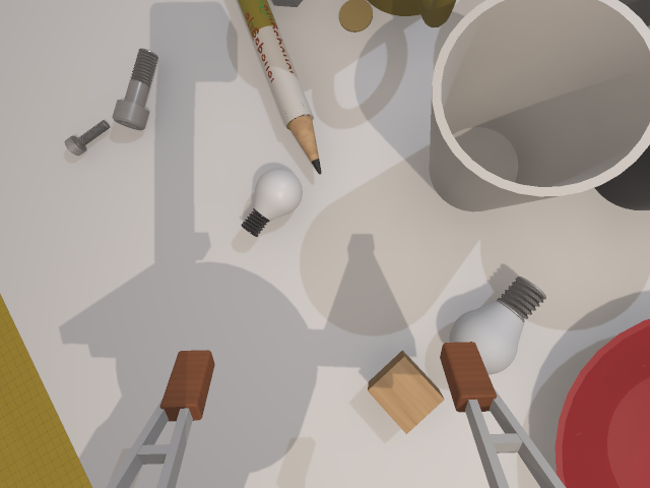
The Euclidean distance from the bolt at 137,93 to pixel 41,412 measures 50.0 inches.
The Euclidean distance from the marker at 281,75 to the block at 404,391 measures 7.2 inches.
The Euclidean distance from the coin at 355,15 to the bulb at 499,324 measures 7.5 inches.
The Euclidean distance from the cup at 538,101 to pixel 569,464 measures 6.7 inches.
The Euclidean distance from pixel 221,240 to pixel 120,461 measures 5.7 inches.
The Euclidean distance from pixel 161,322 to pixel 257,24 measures 7.2 inches.
